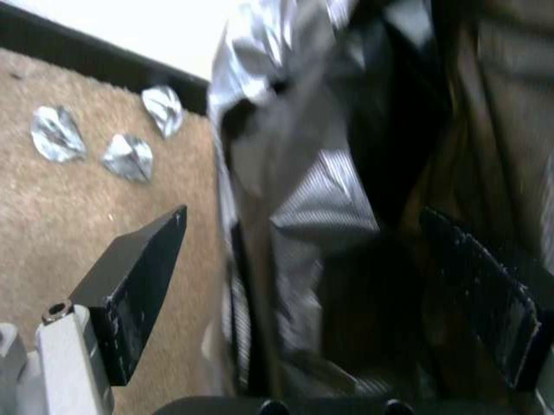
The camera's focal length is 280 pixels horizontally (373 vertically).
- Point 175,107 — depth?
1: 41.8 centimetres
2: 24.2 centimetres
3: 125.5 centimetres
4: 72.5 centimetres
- 1
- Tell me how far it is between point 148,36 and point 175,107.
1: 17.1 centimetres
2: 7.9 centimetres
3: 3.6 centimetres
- 2
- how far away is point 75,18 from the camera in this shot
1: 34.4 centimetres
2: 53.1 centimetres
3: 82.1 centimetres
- 1
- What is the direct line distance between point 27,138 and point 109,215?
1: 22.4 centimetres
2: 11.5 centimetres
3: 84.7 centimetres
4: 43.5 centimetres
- 2
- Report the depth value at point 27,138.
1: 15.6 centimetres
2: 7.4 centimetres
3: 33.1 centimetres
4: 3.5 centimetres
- 3
